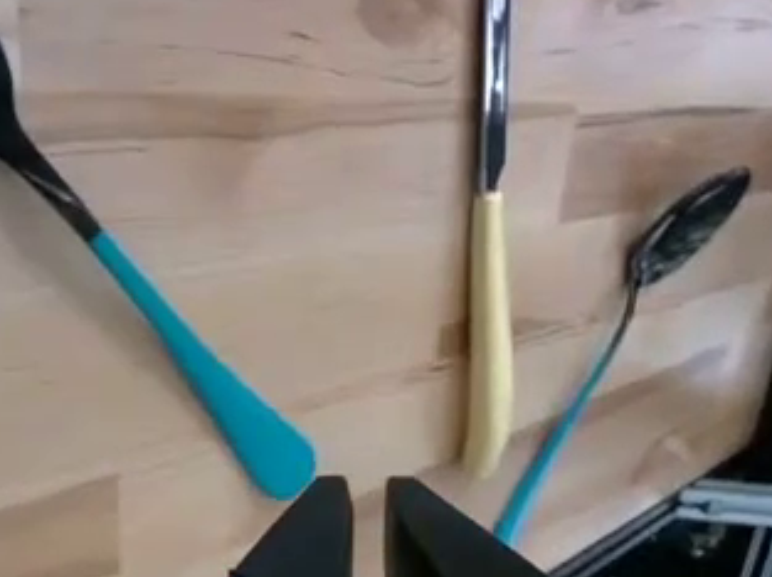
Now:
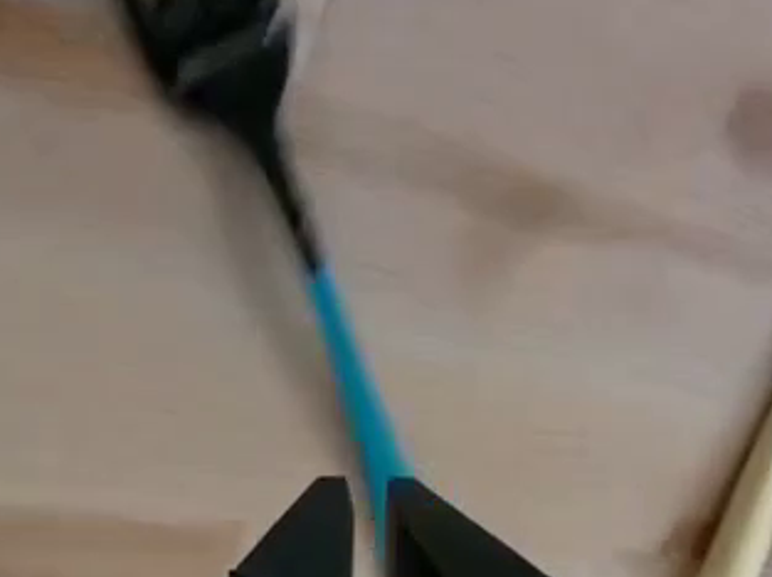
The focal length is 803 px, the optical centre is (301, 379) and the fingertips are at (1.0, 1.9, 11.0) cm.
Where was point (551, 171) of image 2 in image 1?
[243, 93]
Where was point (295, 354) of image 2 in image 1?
[105, 313]
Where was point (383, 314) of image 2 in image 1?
[161, 254]
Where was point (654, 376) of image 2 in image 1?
[381, 225]
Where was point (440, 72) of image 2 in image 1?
[131, 41]
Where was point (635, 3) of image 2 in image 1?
out of view
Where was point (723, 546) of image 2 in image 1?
[480, 344]
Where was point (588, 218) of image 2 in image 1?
[285, 121]
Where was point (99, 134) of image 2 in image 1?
out of view
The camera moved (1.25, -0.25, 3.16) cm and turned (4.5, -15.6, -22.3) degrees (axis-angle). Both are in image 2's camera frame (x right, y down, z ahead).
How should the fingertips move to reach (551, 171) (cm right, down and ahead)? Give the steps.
Same point in image 1: (243, 93)
Lens distortion: small
Corrected for the turn = (243, 93) rotated by (-4.5, 15.6, 22.3) degrees = (561, 194)
Shift in y = 194 - 171 = 23 px
Pixels from centre = 194 - 379 = -185 px
Depth = (focal length * move down - pixels from centre * move ahead) / shift = (803 * (-0.25) - (-185) * 3.16) / 23 = (-200.75 - (-584.6)) / 23 = 383.85 / 23 = 16.7 cm
Right of the camera = (x - centre x) * depth / focal length = (551 - 301) * 16.7 / 803 = 5.2 cm
Down from the camera = (y - centre y) * depth / focal length = (171 - 379) * 16.7 / 803 = -4.3 cm
From the fingertips = (right, down, depth) - fingertips = (5.2, -4.3, 16.7) - (1.0, 1.9, 11.0) = (4.2, -6.2, 5.7) cm
Between the fingers? no
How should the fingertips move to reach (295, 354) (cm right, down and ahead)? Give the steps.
Same point in image 1: (105, 313)
Lens distortion: small
Corrected for the turn = (105, 313) rotated by (-4.5, 15.6, 22.3) degrees = (349, 350)
Shift in x = 349 - 295 = 54 px
Pixels from centre = 349 - 301 = 48 px
Depth = (focal length * move right - pixels from centre * move ahead) / shift = (803 * 1.25 - 48 * 3.16) / 54 = (1003.75 - 151.68) / 54 = 852.07 / 54 = 15.8 cm
Right of the camera = (x - centre x) * depth / focal length = (295 - 301) * 15.8 / 803 = -0.1 cm
Down from the camera = (y - centre y) * depth / focal length = (354 - 379) * 15.8 / 803 = -0.5 cm
From the fingertips = (right, down, depth) - fingertips = (-0.1, -0.5, 15.8) - (1.0, 1.9, 11.0) = (-1.1, -2.4, 4.8) cm
Between the fingers? no
